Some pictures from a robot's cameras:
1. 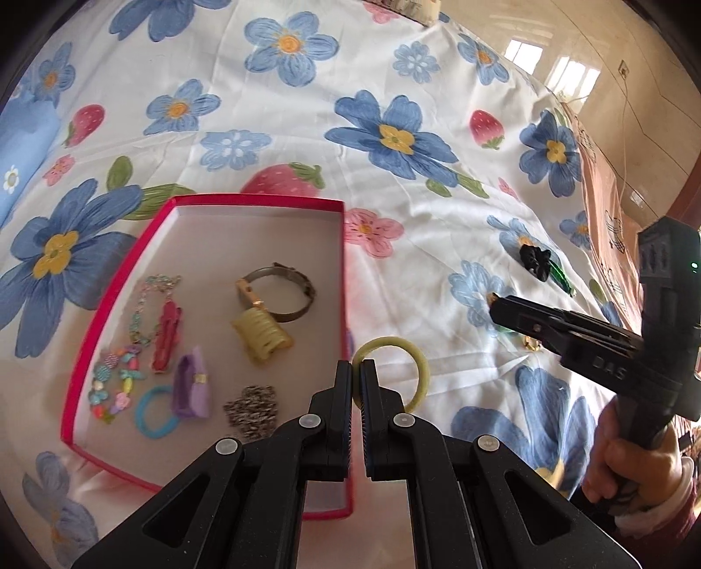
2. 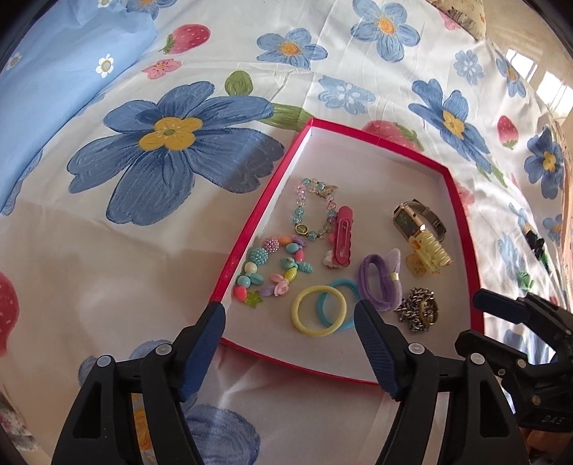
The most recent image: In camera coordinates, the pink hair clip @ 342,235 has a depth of 7 inches.
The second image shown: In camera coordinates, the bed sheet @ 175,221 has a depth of 7 inches.
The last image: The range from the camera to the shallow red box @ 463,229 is 8 inches.
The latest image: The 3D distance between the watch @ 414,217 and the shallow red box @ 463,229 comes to 3 inches.
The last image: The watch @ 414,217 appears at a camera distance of 8 inches.
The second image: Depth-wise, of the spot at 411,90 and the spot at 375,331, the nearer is the spot at 375,331.
